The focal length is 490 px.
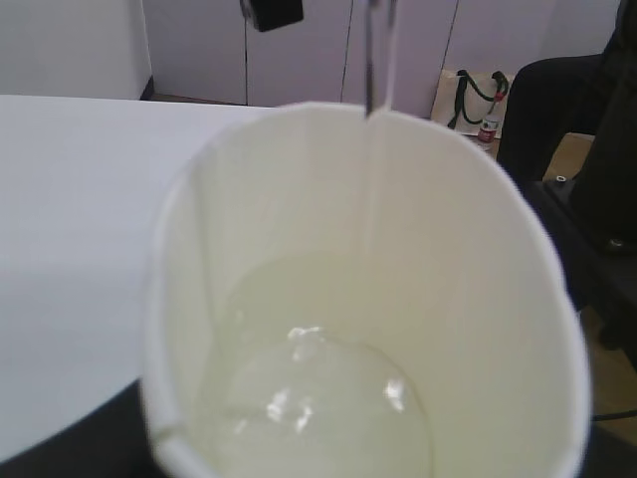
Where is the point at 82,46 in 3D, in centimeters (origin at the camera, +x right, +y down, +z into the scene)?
(-57.8, -43.1, 120.7)

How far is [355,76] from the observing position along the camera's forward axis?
1.840 metres

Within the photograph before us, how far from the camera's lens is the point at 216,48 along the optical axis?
5.700 ft

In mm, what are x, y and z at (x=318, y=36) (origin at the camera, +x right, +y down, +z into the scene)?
(-2, -655, 1729)

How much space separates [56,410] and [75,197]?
0.567 feet

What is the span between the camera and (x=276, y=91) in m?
1.838

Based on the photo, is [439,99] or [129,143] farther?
[439,99]

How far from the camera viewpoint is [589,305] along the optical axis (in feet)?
0.889

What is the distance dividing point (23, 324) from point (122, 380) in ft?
0.227

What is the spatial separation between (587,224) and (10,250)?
0.349 m

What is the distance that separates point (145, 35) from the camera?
1.686 m

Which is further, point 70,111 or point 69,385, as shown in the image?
point 70,111

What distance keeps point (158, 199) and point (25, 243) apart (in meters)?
0.089

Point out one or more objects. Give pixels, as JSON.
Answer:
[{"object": "water", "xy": [323, 383]}]

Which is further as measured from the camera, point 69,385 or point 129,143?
point 129,143

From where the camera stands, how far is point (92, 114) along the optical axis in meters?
0.453

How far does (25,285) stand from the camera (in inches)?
11.19

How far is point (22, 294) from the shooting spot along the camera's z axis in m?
0.279
